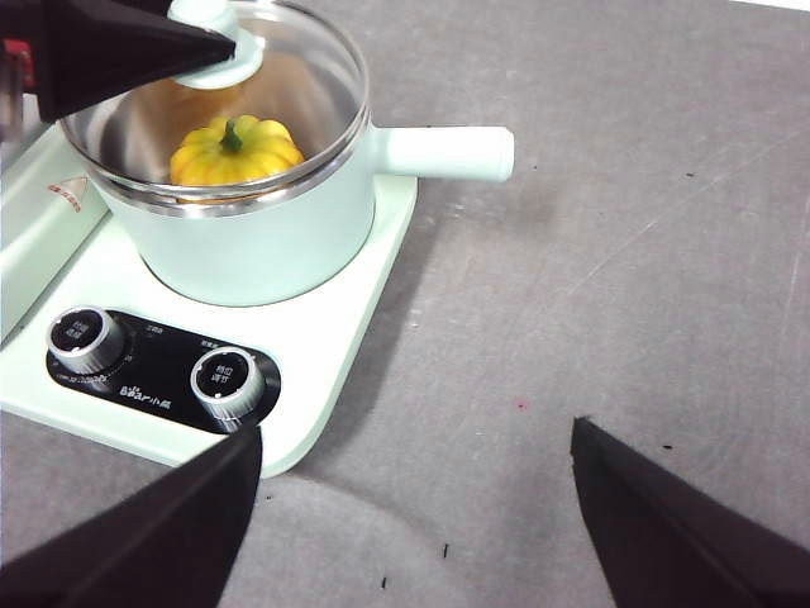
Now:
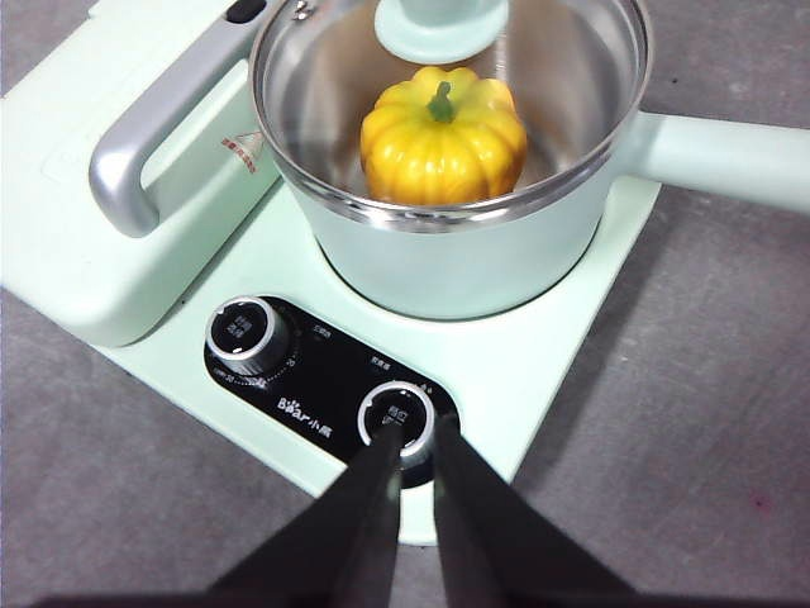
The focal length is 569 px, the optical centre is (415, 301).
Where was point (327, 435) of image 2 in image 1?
[167, 407]
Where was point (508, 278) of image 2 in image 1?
[301, 256]
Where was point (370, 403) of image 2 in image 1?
[200, 367]
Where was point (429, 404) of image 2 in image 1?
[249, 357]
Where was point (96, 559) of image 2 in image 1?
out of view
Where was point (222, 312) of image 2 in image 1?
[59, 321]
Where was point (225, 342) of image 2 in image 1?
[65, 343]
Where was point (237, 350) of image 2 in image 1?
[76, 348]
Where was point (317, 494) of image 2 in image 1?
[161, 454]
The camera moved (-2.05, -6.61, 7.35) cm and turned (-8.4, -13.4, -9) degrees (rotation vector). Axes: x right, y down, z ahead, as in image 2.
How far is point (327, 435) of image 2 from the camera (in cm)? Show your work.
In image 1: (167, 407)
Lens distortion: small
Corrected for the turn = (167, 407) rotated by (8.4, 13.4, 9) degrees = (309, 291)
Shift in y = 291 − 435 = -144 px
Pixels from centre = 291 − 301 = -10 px
Depth = (focal length × move down − pixels from centre × move ahead) / shift = (569 × (-6.61) − (-10) × 7.35) / (-144) = (-3761.09 − (-73.5)) / (-144) = -3687.59 / (-144) = 25.6 cm
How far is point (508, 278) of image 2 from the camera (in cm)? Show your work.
In image 1: (301, 256)
Lens distortion: small
Corrected for the turn = (301, 256) rotated by (8.4, 13.4, 9) degrees = (449, 165)
Shift in y = 165 − 278 = -113 px
Pixels from centre = 165 − 301 = -136 px
Depth = (focal length × move down − pixels from centre × move ahead) / shift = (569 × (-6.61) − (-136) × 7.35) / (-113) = (-3761.09 − (-999.6)) / (-113) = -2761.49 / (-113) = 24.4 cm
